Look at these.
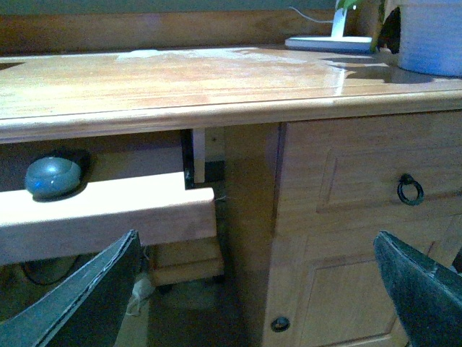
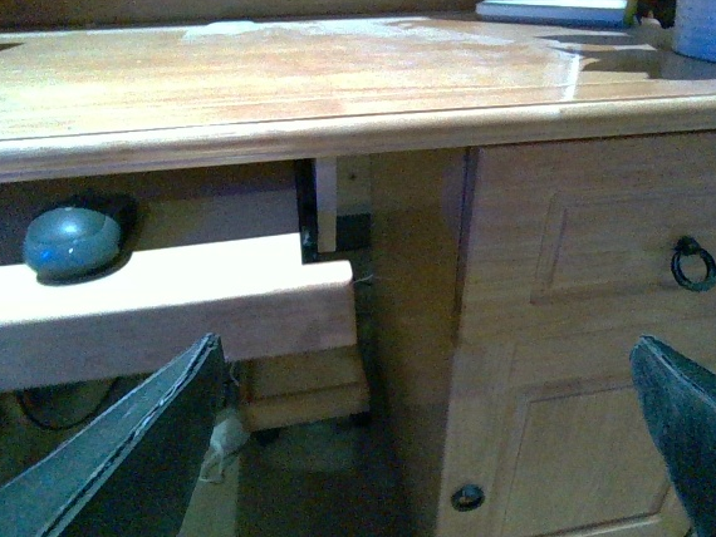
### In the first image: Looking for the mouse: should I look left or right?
left

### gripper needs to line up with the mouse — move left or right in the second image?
left

